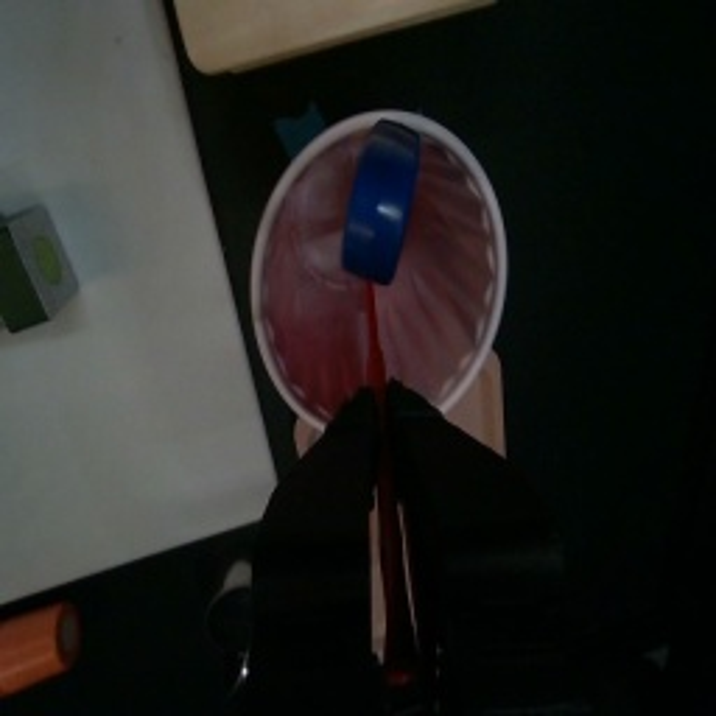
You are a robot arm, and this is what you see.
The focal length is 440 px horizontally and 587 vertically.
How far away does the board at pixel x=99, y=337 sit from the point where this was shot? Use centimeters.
Approx. 27.1 cm
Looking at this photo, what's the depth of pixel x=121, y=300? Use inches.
Approx. 10.5 in
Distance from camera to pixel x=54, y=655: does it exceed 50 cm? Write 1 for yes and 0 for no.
0
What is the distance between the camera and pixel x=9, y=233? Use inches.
Approx. 8.4 in
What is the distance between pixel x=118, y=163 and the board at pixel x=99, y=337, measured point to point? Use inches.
Approx. 3.2 in
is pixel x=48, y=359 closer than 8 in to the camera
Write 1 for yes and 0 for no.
0
